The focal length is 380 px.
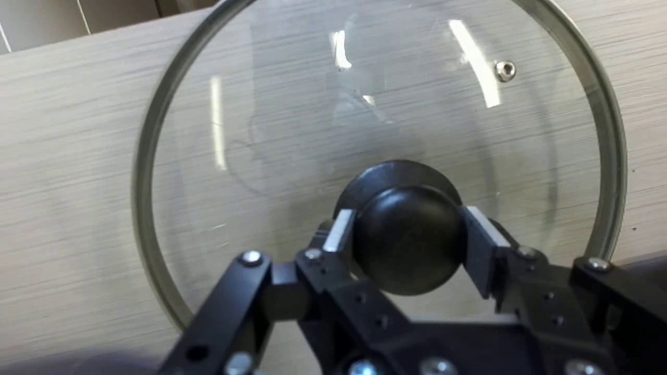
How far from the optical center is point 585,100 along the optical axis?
0.241 m

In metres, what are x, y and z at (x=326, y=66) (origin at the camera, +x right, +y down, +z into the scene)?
(-0.005, -0.073, 0.226)

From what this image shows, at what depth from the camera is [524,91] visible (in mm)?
237

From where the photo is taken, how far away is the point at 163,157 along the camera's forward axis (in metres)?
0.233

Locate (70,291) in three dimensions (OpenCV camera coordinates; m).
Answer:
(-0.174, 0.067, 0.251)

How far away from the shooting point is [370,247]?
0.156m

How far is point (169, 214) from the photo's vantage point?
9.54 inches

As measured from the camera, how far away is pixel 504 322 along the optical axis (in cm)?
9.4

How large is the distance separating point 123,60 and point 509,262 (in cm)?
22.4

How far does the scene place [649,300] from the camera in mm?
103

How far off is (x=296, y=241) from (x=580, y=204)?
0.192 meters

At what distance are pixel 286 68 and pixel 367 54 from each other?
0.048 m

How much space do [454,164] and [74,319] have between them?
0.888ft

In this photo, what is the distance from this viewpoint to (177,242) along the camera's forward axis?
0.247 metres

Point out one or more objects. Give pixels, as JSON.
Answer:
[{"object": "glass lid", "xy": [375, 138]}]

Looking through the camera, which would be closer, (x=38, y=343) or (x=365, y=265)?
(x=365, y=265)

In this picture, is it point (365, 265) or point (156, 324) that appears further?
point (156, 324)

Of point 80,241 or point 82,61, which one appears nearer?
point 82,61
